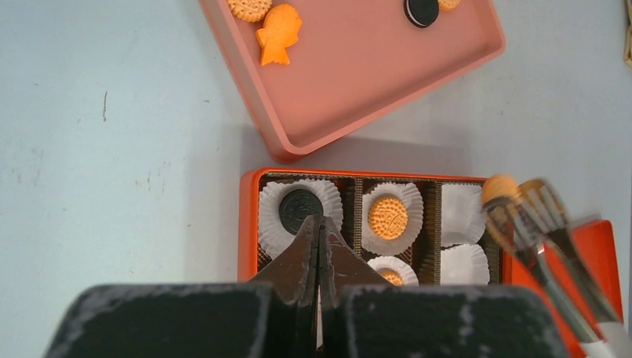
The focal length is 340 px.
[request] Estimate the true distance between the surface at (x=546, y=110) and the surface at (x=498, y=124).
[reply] 116 mm
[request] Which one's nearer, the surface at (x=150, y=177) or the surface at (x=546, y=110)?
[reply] the surface at (x=150, y=177)
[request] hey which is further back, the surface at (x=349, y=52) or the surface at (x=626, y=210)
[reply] the surface at (x=626, y=210)
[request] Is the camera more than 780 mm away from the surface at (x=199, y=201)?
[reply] no
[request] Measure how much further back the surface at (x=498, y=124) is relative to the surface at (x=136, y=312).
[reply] 447 mm
